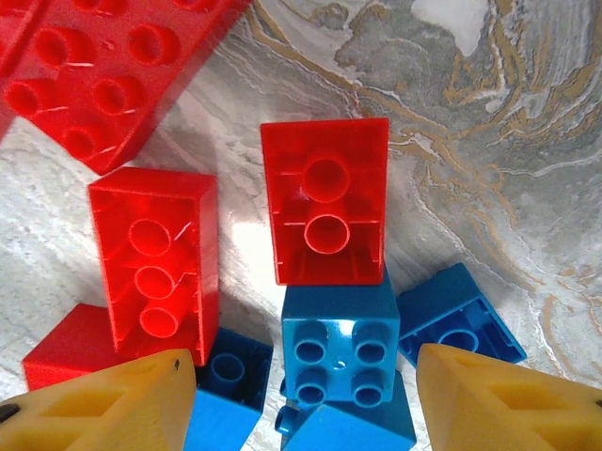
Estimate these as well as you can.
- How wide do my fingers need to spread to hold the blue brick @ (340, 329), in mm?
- approx. 31 millimetres
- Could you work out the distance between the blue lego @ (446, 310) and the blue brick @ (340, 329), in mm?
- approx. 36 millimetres
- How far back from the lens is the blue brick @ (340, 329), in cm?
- approx. 9.9 centimetres
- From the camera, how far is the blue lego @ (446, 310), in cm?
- approx. 11.2 centimetres
